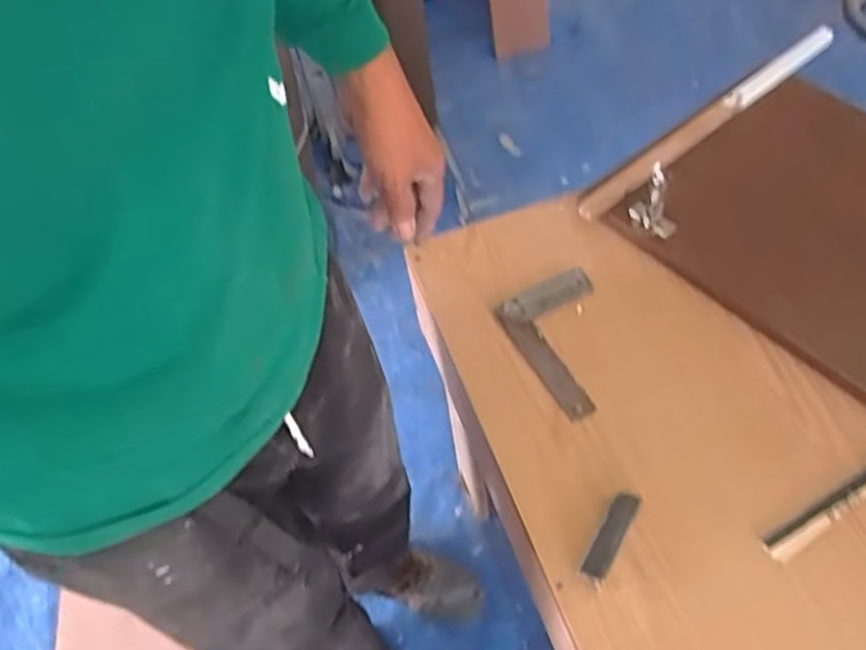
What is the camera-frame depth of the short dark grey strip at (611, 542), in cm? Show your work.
Opposite edges: (631, 493), (589, 579)
Physical size across the view ≈ 9.7 cm
Size in the image = √((631 - 589)² + (579 - 493)²) = 96 px
Focal length ≈ 720 px
Distance = focal length · physical size / size in the image = 720 · 9.7 / 96 = 72.7 cm
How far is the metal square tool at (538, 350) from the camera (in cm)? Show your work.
Opposite edges: (574, 267), (574, 421)
Physical size across the view ≈ 18.5 cm
Size in the image = 421 - 267 = 154 px
Distance = focal length · physical size / size in the image = 720 · 18.5 / 154 = 86.5 cm
